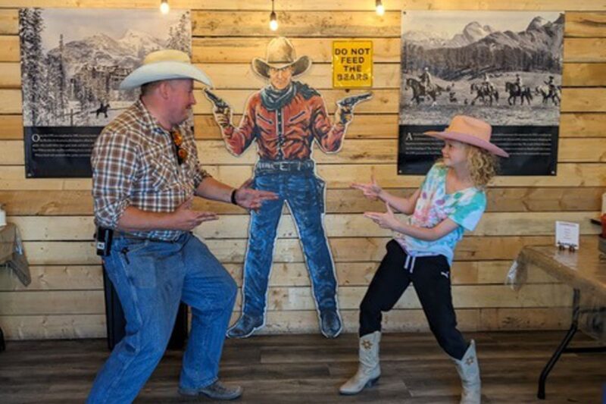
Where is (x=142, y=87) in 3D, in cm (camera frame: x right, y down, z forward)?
(-64, -46, 271)

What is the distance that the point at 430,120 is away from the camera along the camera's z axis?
3811 mm

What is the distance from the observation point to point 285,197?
383cm

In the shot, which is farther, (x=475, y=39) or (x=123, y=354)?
(x=475, y=39)

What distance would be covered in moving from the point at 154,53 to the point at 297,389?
5.40 feet

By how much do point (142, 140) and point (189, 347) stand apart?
3.44 ft

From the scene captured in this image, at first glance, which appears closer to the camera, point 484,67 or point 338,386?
point 338,386

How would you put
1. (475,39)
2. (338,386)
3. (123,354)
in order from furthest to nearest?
(475,39) → (338,386) → (123,354)

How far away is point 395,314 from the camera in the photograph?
13.1 ft

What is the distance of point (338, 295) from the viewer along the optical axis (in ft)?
12.9

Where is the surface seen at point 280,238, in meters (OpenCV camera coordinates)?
(-0.13, 0.21, 3.88)

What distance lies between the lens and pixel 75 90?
368 cm

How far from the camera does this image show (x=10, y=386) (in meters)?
3.19

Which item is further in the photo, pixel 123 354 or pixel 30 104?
pixel 30 104

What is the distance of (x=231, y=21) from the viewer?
3693 mm

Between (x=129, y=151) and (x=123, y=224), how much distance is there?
271mm

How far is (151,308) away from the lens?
2576mm

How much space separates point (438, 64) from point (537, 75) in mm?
575

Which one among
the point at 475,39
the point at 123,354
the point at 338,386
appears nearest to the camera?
the point at 123,354

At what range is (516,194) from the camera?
3.93 metres

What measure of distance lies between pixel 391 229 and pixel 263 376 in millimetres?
1104

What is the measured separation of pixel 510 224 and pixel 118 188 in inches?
94.6

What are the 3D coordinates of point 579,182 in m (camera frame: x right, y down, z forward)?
(1.62, -0.12, 3.94)
